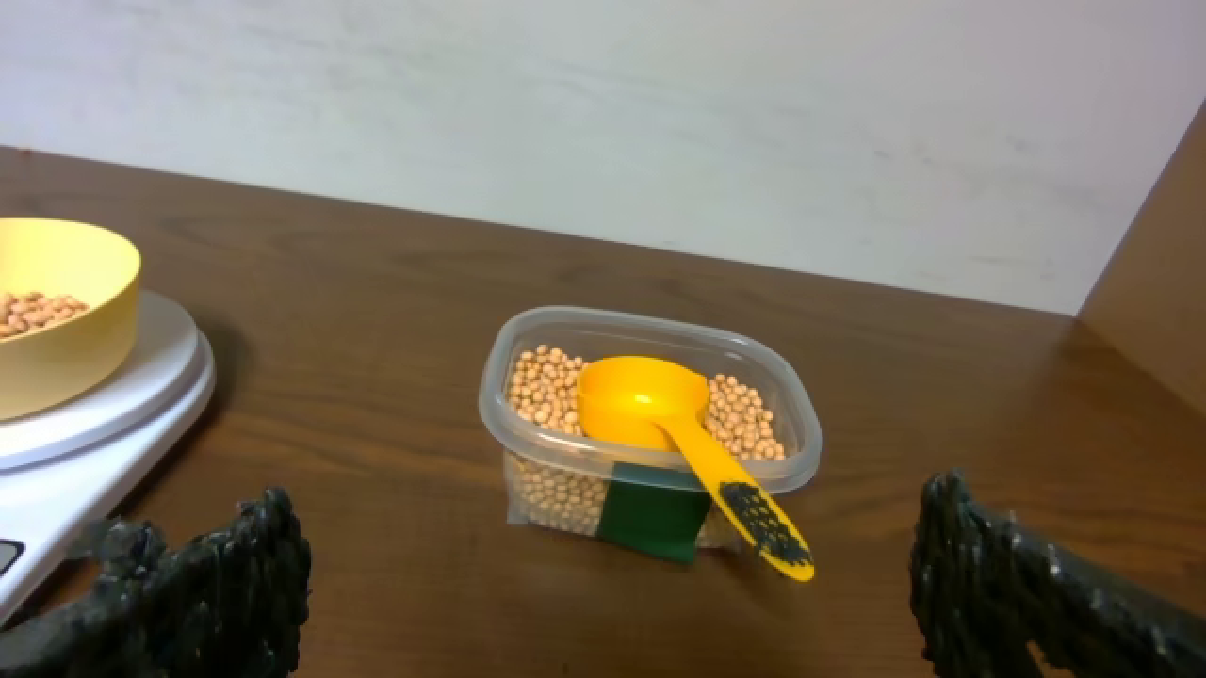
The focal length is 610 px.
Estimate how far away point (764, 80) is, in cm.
55.0
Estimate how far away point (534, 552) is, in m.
0.295
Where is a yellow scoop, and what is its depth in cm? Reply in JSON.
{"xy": [643, 396], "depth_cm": 30.5}
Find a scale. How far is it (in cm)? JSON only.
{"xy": [81, 449], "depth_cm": 27.0}
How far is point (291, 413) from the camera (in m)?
0.348
